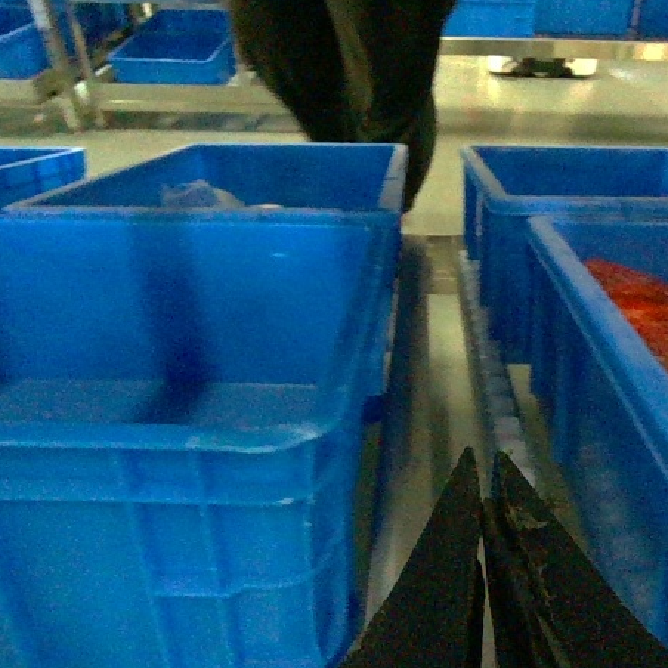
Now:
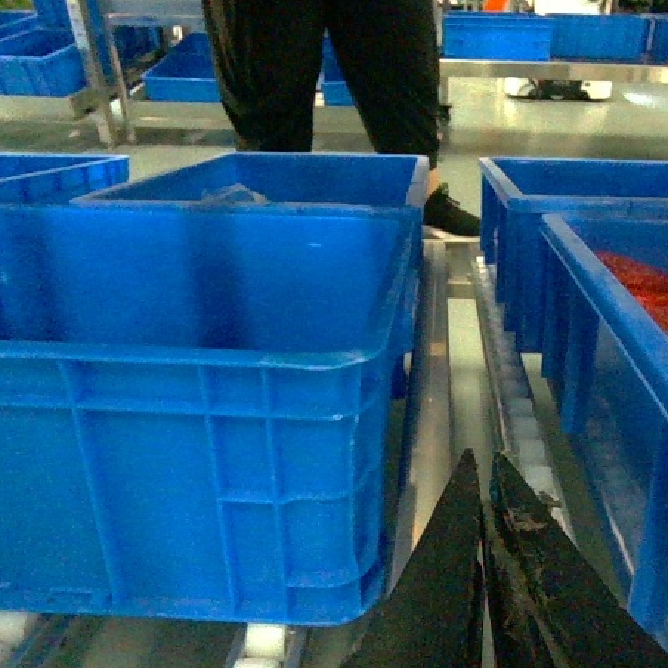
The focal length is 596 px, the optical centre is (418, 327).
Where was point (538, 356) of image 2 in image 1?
[526, 369]
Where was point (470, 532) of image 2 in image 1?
on the gripper
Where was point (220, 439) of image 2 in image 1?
[147, 528]
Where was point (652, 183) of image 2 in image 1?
[644, 176]
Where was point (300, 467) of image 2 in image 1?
[246, 556]
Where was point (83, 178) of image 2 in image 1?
[33, 174]
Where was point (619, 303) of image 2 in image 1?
[619, 341]
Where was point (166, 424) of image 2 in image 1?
[79, 513]
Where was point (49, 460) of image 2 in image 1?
out of view
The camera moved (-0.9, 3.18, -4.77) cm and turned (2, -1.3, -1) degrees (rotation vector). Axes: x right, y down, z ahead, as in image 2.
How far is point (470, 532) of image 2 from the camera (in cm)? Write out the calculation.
Same point in image 1: it moves with the camera, so can't triangulate
Estimated depth ≈ 7.5 cm
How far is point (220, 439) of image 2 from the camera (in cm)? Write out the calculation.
Same point in image 1: (147, 528)
Lens distortion: small
Without the rotation = (147, 528) rotated by (-2, 1.3, 1) degrees = (156, 545)
Shift in y = 545 − 439 = 106 px
Pixels from centre = 545 − 327 = 218 px
Depth = (focal length × move down − pixels from centre × move ahead) / shift = (596 × 3.18 − 218 × (-4.77)) / 106 = (1895.28 − (-1039.86)) / 106 = 2935.14 / 106 = 27.7 cm
